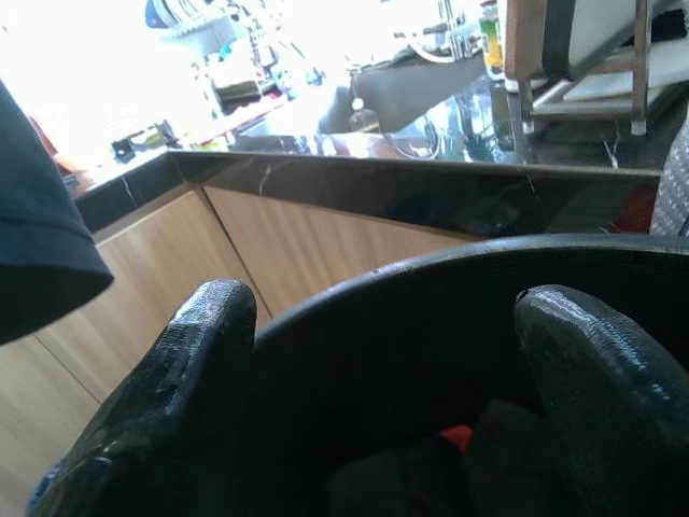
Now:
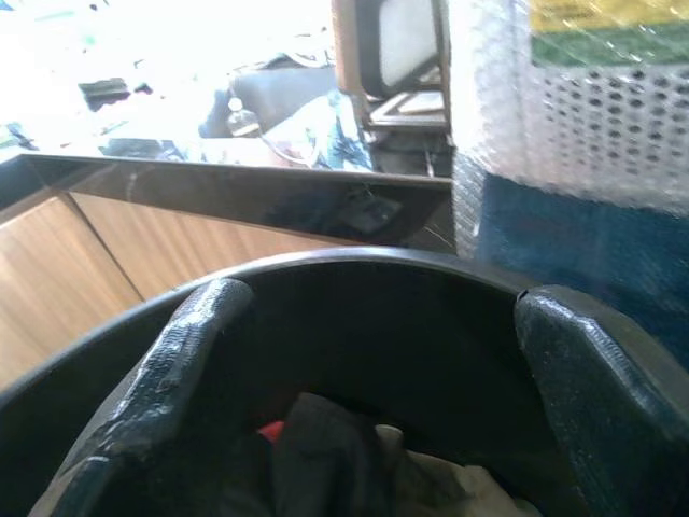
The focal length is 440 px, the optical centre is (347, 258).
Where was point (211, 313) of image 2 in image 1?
on the gripper
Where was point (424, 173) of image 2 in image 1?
[605, 165]
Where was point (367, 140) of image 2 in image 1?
[524, 131]
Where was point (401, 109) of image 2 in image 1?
[565, 96]
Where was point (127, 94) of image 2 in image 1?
[258, 96]
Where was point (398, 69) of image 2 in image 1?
[586, 46]
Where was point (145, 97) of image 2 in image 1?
[274, 99]
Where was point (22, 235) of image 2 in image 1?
[163, 224]
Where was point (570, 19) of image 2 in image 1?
out of view
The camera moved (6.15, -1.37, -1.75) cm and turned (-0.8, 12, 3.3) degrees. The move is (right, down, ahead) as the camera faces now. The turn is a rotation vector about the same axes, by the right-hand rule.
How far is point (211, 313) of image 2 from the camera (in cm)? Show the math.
Same point in image 1: it moves with the camera, so can't triangulate
Depth: about 7.9 cm
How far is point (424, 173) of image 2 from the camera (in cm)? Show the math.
Same point in image 1: (605, 165)
Lens distortion: small
With the camera's turn undone = (605, 165) rotated by (0.8, -12, -3.3) degrees = (489, 156)
Parallax in x = 489 - 424 = 65 px
Pixels from centre = 489 - 347 = 142 px
Depth = (focal length * move right - pixels from centre * move ahead) / parallax = (440 * 6.15 - 142 * (-1.75)) / 65 = (2706 - (-248.5)) / 65 = 2954.5 / 65 = 45.5 cm
